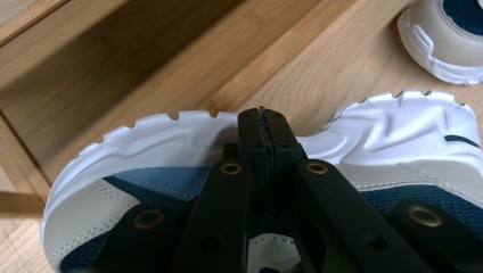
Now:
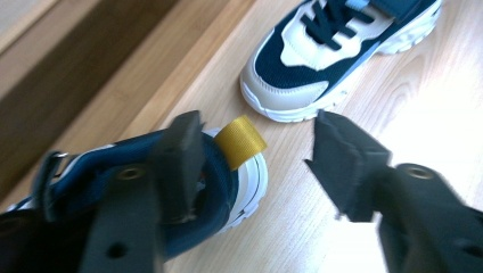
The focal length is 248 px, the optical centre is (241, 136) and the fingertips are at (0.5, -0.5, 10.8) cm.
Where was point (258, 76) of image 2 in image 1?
[446, 16]
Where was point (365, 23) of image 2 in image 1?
out of view
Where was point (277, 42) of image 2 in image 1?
out of view
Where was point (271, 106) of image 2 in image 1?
[446, 55]
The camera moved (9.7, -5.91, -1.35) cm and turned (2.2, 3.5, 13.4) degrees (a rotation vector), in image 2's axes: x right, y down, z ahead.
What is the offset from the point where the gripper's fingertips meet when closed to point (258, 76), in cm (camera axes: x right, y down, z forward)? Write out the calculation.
Same point in image 1: (446, 16)
Lens distortion: small
Without the rotation = (446, 16) rotated by (-2.2, -3.5, -13.4) degrees = (388, -7)
Disparity in x = 388 - 258 = 130 px
Pixels from centre = 388 - 241 = 147 px
Depth = (focal length * move right - pixels from centre * move ahead) / disparity = (248 * 9.7 - 147 * (-1.35)) / 130 = (2405.6 - (-198.45)) / 130 = 2604.05 / 130 = 20.0 cm
Right of the camera = (x - centre x) * depth / focal length = (258 - 241) * 20.0 / 248 = 1.4 cm
Down from the camera = (y - centre y) * depth / focal length = (76 - 136) * 20.0 / 248 = -4.8 cm
From the fingertips = (right, down, depth) - fingertips = (1.4, -4.8, 20.0) - (0.5, -0.5, 10.8) = (0.9, -4.3, 9.2) cm
Between the fingers? no
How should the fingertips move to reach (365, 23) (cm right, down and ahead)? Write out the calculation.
Same point in image 1: out of view, so can't triangulate
Estimated depth: about 19.4 cm
Right of the camera: about 9.8 cm
Down from the camera: about -9.0 cm
From the fingertips = (right, down, depth) - fingertips = (9.8, -9.0, 19.4) - (0.5, -0.5, 10.8) = (9.3, -8.5, 8.6) cm
Between the fingers? no
